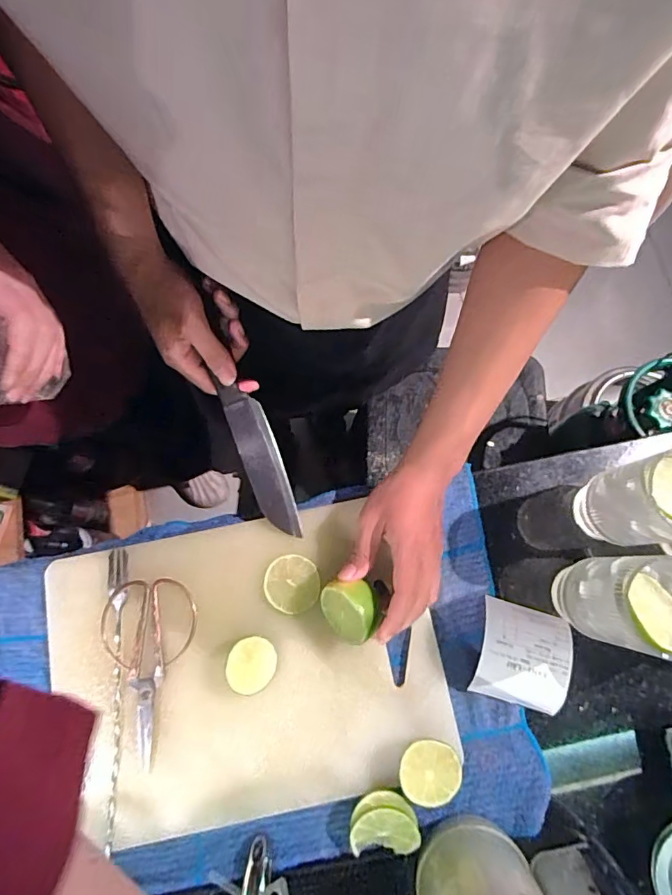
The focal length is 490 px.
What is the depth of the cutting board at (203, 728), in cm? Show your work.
Edge pixels: (66, 695), (426, 615)
True size ≈ 32.7 cm
Size in the image = √((426 − 66)² + (695 − 615)²) = 369 px
Depth = focal length × true size / size in the image = 490 × 32.7 / 369 = 43.4 cm
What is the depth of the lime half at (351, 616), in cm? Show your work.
Edge pixels: (353, 580), (353, 645)
True size ≈ 5.5 cm
Size in the image = 645 − 580 = 65 px
Depth = focal length × true size / size in the image = 490 × 5.5 / 65 = 41.5 cm
